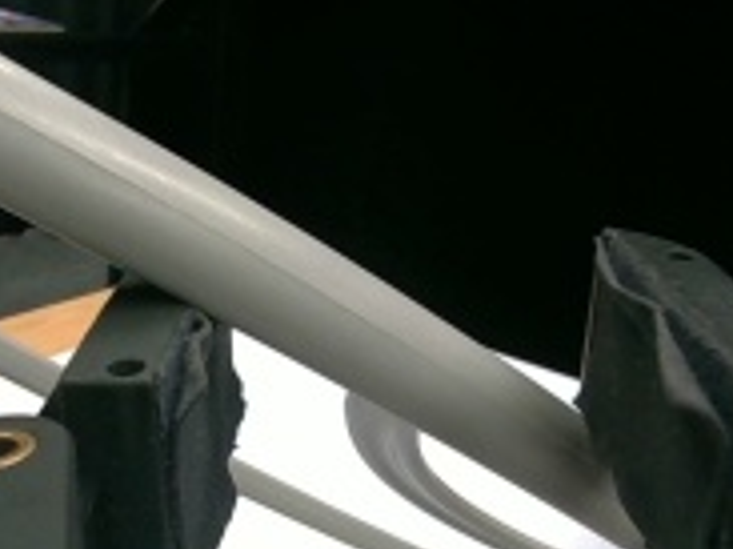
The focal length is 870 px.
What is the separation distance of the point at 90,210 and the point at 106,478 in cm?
2.8

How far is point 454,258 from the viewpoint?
51.84 inches

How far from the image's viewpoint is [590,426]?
11.5cm

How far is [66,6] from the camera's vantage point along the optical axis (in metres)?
2.378

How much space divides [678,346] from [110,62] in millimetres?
1362

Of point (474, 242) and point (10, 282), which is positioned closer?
point (474, 242)

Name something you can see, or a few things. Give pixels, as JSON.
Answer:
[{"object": "hanger", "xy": [2, 138]}]

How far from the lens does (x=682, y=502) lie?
8.8 centimetres

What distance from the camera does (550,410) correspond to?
11.0cm

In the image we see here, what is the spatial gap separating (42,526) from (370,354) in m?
0.044

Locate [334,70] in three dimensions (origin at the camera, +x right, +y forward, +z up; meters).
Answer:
(-0.052, 1.399, 0.320)

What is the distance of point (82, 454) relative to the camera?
0.263ft

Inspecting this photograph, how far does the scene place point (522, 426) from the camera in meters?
0.106

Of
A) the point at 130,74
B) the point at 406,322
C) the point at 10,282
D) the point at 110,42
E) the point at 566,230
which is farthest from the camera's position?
the point at 10,282

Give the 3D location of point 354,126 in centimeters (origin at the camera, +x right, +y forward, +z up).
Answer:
(-2.0, 139.1, 23.1)

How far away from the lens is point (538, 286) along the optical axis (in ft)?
4.061

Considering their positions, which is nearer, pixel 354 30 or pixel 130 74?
pixel 354 30

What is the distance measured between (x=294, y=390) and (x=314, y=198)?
3.246 feet
